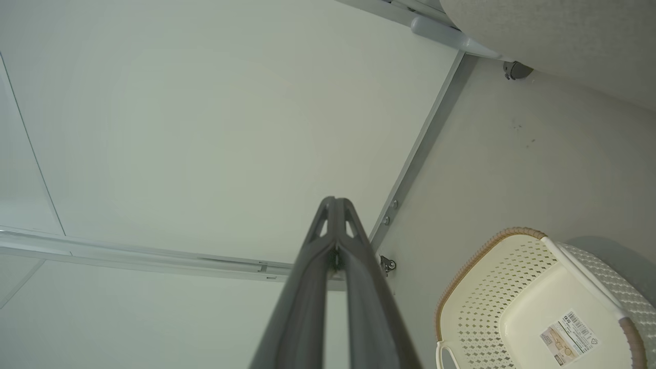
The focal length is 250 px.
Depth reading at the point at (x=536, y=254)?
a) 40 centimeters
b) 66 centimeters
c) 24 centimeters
a)

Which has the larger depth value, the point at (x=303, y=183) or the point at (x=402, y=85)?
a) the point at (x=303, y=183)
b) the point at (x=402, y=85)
a)

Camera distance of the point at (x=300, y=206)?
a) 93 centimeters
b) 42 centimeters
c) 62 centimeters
a)

